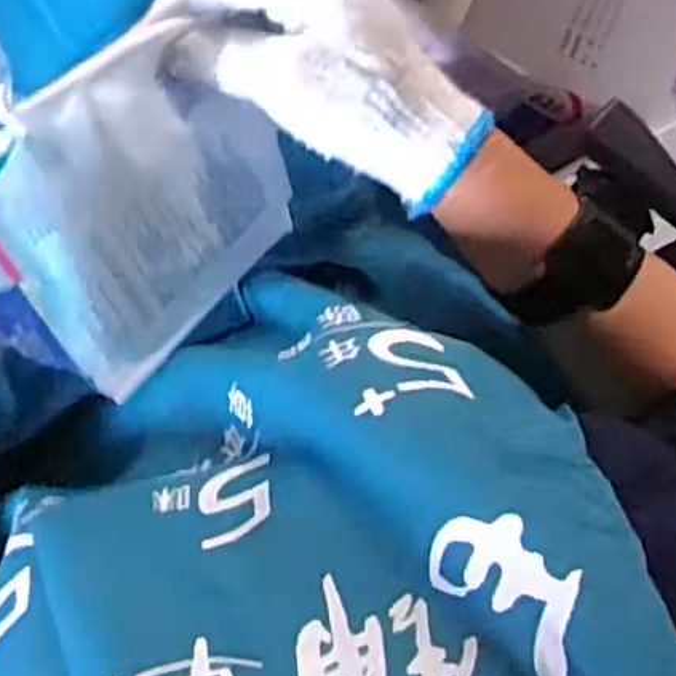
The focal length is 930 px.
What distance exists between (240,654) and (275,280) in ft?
0.652

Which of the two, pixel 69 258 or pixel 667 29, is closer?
pixel 69 258

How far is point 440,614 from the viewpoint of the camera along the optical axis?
271 mm

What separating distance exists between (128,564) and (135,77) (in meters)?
0.194

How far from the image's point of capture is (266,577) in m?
0.316

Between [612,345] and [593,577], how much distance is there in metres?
0.188

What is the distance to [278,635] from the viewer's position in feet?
0.949

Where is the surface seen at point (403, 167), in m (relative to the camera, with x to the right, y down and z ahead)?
(0.029, -0.075, 0.402)

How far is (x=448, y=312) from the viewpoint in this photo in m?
0.460

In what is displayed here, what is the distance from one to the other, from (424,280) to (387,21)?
5.42 inches

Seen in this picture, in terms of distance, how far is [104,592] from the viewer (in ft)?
1.085

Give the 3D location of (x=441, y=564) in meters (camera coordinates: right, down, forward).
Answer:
(0.030, 0.065, 0.271)

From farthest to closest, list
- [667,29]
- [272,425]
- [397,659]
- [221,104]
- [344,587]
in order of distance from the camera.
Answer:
[667,29] → [221,104] → [272,425] → [344,587] → [397,659]

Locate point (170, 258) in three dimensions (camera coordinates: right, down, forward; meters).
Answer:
(-0.075, -0.036, 0.414)

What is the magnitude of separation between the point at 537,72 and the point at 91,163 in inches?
21.56

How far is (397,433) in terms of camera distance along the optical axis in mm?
310

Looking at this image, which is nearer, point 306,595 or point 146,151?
point 306,595

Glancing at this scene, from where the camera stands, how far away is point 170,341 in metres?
0.426

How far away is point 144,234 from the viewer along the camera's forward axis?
0.401 meters

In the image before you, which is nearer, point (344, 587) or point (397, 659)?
point (397, 659)

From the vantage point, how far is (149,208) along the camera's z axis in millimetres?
399

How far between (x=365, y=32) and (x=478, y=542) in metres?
0.220

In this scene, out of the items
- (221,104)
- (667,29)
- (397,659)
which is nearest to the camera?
(397,659)
